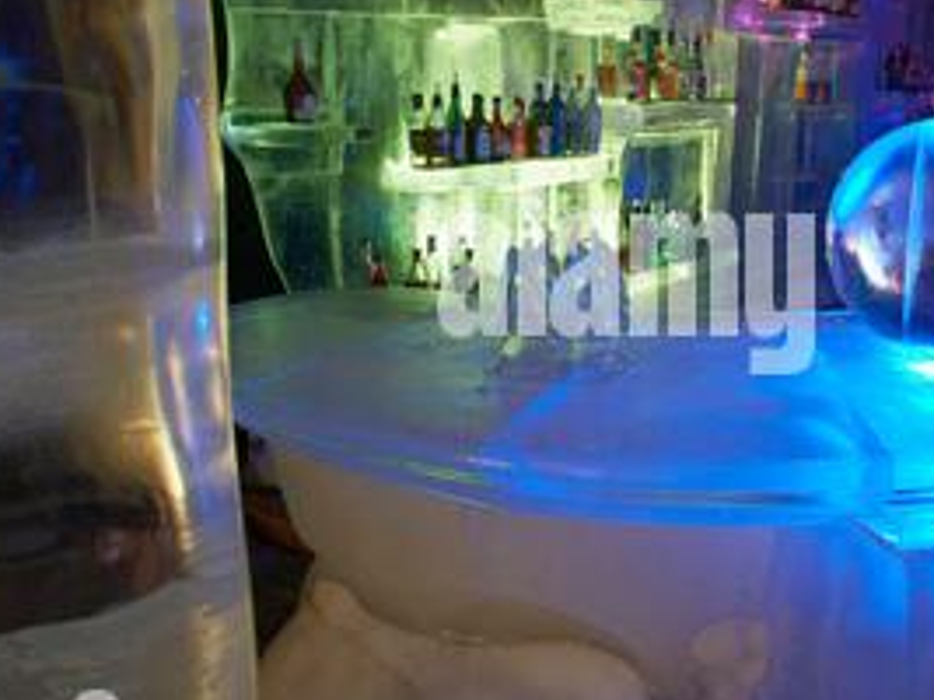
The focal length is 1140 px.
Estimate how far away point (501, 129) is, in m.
3.322
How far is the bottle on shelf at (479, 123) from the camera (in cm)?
323.0
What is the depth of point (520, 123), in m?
3.351
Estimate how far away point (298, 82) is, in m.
2.848
